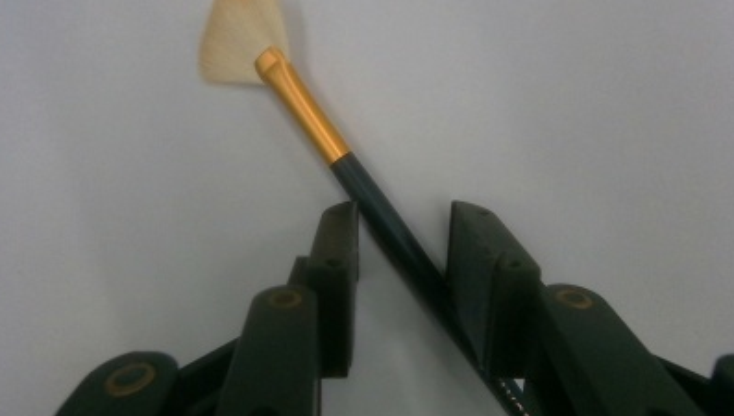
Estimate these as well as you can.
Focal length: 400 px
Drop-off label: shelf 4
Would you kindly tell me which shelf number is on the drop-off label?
The drop-off label says shelf 4.

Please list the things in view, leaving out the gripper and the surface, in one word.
Brush

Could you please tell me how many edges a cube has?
A cube has twelve edges.

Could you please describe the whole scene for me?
A fan-shaped brush with pale bristles, a gold-coloured collar and a dark handle lies diagonally on a plain, light grey surface. Two dark gripper fingers reach in from the bottom of the picture, on either side of the handle.

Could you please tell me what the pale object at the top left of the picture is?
Fan-shaped bristles

Can you tell how far the brush seen at (309,115) is from the camera? Use a full sentence.
From where the picture was taken, the brush seen at (309,115) is about 0.111 m away.

